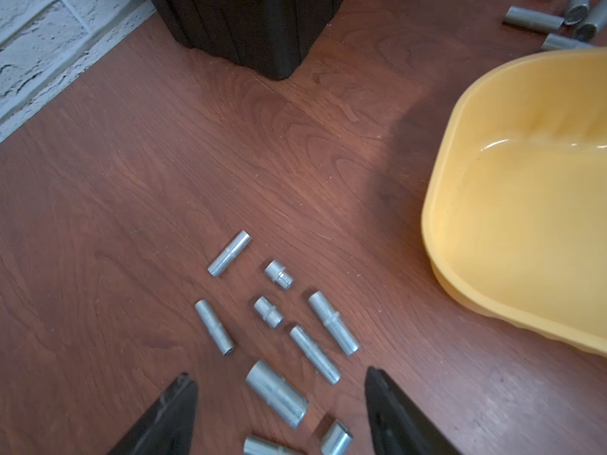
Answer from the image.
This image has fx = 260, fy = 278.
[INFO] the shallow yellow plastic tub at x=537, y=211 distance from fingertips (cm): 23.2
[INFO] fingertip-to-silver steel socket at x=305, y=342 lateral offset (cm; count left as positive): -1.6
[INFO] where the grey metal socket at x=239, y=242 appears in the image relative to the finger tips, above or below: above
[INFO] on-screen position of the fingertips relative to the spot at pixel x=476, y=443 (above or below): above
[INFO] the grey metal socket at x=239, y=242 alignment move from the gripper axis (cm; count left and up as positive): (4.1, -2.5)
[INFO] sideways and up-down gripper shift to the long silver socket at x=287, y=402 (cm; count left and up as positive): (-0.2, -9.3)
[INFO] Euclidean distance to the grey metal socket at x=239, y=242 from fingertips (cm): 14.8
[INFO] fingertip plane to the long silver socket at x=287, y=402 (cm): 4.7
